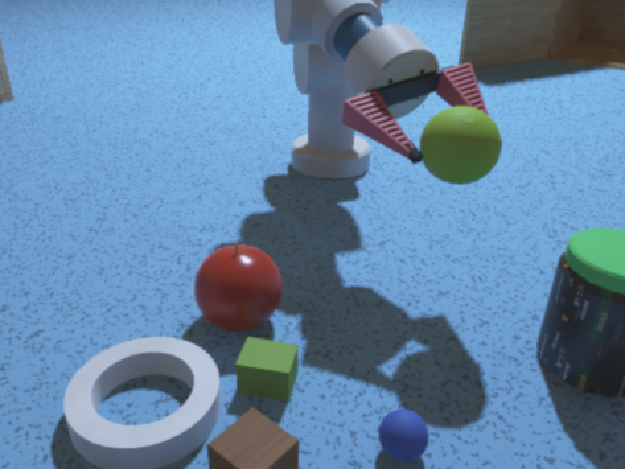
- How far apart are the spot at pixel (149,369) and the jar at (611,311) in real space, point to point (cm)? Format: JSON
- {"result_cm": 35.8}
- What's the distance to the jar at (611,311) from the camera position (cm)? Format: JSON
- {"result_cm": 42.6}
- For this image, determine the depth of the block at (267,369). Report lengths in cm. Format: JSON
- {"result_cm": 43.7}
- Give me the depth of the cube at (253,465). Report lengths in cm. Format: JSON
- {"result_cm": 34.8}
- how far away is the spot at pixel (434,68) from the camera in this shot
Report lengths in cm. Format: JSON
- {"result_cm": 54.3}
